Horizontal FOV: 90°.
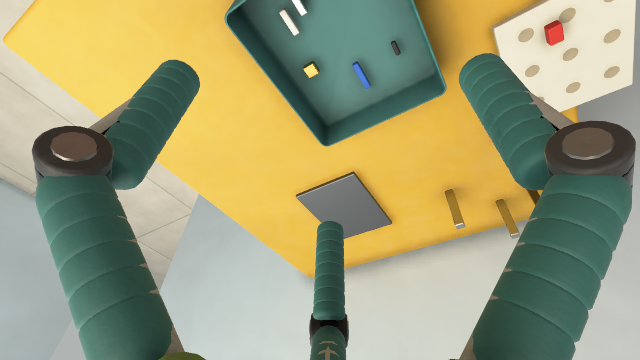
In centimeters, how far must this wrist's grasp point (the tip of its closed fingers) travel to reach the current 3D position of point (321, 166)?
40.4

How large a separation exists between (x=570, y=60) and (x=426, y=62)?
16.6 centimetres

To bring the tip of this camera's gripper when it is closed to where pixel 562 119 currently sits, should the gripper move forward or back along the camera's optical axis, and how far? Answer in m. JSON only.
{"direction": "back", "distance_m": 0.056}

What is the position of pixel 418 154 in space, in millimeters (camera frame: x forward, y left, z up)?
(507, -155, 40)

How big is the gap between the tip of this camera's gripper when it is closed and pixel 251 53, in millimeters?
262

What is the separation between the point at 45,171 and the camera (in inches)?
2.54

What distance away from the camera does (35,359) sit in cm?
164.9

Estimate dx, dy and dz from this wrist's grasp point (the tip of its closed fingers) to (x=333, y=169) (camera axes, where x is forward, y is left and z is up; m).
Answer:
(0.408, -0.019, 0.002)

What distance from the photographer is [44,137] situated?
2.62 inches

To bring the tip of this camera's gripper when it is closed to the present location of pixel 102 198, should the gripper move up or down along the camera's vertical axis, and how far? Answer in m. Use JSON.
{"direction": "down", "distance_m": 0.020}

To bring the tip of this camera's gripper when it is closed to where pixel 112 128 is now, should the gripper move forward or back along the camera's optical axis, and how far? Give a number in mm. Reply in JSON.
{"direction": "back", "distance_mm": 51}

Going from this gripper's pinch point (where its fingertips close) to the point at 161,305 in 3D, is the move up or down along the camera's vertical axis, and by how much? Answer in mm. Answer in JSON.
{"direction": "down", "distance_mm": 40}

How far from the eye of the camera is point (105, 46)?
40.0 cm

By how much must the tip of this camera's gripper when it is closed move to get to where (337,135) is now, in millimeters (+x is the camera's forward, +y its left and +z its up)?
(310, -21, 45)

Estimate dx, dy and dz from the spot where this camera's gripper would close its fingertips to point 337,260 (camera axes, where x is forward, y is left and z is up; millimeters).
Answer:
(21, -5, -53)

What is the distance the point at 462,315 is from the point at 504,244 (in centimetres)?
15.7

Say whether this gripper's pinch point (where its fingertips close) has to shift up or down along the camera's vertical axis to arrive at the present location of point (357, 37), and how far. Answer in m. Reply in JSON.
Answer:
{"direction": "up", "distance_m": 0.152}

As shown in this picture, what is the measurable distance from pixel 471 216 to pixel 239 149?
1.462ft

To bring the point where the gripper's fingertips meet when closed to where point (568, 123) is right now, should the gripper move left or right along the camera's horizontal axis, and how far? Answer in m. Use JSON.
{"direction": "right", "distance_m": 0.052}

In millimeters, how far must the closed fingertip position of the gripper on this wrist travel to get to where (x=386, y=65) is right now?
311
